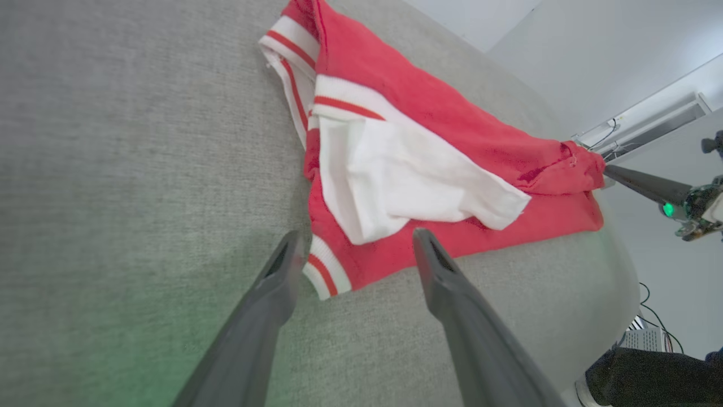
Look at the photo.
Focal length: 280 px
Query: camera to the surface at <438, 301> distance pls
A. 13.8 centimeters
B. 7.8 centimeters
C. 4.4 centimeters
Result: B
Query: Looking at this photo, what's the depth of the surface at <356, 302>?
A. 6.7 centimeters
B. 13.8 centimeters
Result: B
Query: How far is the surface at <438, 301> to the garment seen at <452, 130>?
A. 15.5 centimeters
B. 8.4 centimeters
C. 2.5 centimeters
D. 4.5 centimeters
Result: A
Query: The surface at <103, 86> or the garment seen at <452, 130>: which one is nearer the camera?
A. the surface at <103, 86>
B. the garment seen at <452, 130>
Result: A
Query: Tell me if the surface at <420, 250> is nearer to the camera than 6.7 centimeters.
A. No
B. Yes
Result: A
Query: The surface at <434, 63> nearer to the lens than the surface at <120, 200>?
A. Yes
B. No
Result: B
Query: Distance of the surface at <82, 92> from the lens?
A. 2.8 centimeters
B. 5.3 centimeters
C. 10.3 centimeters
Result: C
